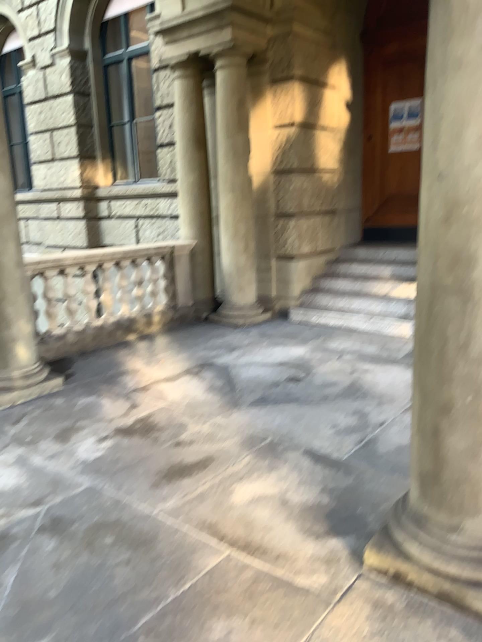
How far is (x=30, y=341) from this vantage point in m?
4.27

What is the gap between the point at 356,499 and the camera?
260 cm

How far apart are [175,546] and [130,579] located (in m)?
0.25

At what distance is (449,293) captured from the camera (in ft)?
5.92

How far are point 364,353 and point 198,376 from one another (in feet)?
4.98

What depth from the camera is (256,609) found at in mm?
1915

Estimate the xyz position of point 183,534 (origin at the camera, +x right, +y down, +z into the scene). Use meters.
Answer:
(-0.25, 0.99, 2.38)

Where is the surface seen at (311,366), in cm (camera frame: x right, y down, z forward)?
(61, 45, 456)

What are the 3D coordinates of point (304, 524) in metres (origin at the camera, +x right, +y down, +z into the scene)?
(0.29, 0.96, 2.42)

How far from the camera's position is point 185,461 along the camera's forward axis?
304cm

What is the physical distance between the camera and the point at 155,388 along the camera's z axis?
4223mm

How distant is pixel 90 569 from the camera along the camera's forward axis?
217 cm

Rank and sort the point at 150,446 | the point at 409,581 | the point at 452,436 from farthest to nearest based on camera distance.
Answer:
the point at 150,446, the point at 409,581, the point at 452,436

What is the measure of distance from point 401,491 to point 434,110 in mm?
1790

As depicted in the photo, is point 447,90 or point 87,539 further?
point 87,539

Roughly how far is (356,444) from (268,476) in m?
0.64

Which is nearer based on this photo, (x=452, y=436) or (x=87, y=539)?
(x=452, y=436)

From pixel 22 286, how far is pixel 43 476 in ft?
5.89

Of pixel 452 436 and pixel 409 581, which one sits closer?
pixel 452 436

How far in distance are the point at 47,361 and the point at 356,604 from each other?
3.75 m

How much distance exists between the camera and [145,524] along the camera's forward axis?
246 centimetres

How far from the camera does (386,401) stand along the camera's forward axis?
12.5 ft

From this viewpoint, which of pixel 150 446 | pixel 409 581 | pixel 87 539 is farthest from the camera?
pixel 150 446
